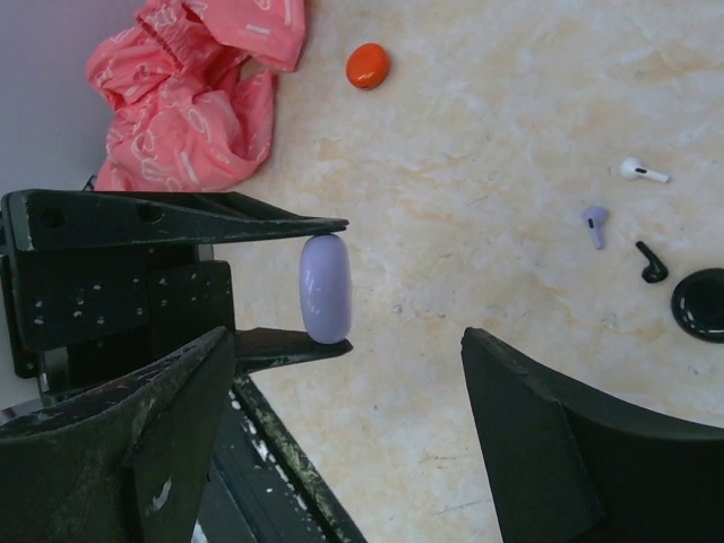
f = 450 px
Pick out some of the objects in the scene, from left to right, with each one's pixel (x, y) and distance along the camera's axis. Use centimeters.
pink cloth: [184, 120], 50.1 cm
orange round object: [369, 65], 46.3 cm
purple earbud: [594, 217], 33.3 cm
white earbud: [631, 169], 32.6 cm
black earbud: [656, 272], 30.7 cm

